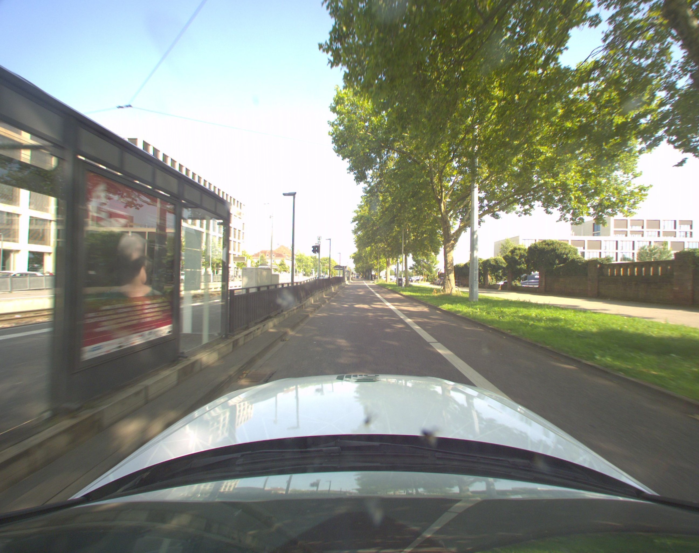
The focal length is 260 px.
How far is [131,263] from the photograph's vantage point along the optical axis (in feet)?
66.4

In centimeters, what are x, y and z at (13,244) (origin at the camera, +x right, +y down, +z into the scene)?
(-3505, -306, 2685)

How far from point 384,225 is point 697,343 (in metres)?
22.6

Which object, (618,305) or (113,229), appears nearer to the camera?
(618,305)

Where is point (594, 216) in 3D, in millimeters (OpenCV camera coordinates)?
(16581, -3938, 18050)

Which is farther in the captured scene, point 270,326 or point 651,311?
point 651,311

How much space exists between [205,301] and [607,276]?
22015 mm

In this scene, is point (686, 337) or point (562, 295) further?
point (562, 295)

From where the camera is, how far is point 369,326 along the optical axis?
26.3 ft

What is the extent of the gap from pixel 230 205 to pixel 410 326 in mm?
5681

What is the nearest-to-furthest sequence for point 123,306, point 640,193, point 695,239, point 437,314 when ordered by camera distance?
point 437,314 → point 123,306 → point 640,193 → point 695,239

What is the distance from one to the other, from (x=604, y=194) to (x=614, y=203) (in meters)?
3.08

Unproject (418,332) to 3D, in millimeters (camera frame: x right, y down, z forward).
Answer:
(1724, 1518, 7011)

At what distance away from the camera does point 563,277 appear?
786 inches

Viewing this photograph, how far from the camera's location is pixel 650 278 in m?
14.1

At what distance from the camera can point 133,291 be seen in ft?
50.6

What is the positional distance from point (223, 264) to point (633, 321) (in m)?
11.7

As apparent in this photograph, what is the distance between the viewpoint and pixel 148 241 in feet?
145

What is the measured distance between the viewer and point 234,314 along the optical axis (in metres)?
5.28

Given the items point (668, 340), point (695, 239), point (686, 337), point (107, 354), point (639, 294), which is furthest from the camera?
point (695, 239)

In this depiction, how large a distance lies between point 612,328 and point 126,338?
429 inches

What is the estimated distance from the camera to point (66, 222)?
3168 cm

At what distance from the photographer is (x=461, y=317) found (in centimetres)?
916
